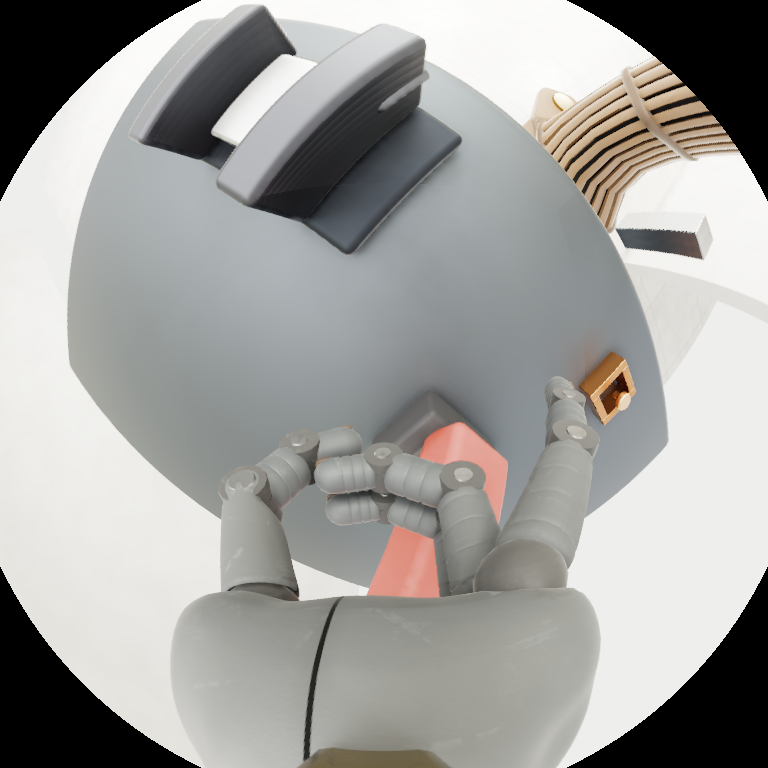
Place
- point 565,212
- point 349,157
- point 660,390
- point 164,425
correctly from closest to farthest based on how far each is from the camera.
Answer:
point 349,157, point 565,212, point 660,390, point 164,425

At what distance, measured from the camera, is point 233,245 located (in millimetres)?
215

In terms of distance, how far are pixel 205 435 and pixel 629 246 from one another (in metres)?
0.65

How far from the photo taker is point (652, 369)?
240mm

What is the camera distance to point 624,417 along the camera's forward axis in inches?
11.07

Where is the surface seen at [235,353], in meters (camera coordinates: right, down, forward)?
(-0.180, -0.037, 0.273)

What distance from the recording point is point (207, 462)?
374 millimetres

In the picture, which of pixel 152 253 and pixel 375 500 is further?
pixel 152 253

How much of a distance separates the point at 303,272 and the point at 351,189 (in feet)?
0.31

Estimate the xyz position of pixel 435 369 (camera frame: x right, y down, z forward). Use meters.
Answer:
(0.055, -0.015, 0.268)

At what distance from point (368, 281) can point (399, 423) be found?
0.15m

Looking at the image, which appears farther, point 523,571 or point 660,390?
point 660,390

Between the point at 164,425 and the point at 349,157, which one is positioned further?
the point at 164,425

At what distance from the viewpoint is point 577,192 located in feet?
0.53

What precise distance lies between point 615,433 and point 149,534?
7.012 ft

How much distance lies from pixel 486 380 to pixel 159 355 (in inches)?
17.93

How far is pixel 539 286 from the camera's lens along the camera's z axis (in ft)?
0.71

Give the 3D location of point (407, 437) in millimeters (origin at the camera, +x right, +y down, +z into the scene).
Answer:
(23, 53, 250)

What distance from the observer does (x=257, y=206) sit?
111 mm

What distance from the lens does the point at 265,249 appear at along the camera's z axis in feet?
0.71

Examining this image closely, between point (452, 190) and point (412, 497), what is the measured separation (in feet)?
0.81

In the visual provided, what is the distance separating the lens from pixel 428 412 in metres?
0.24

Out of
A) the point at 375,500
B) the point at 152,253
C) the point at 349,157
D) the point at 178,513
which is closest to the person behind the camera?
the point at 375,500
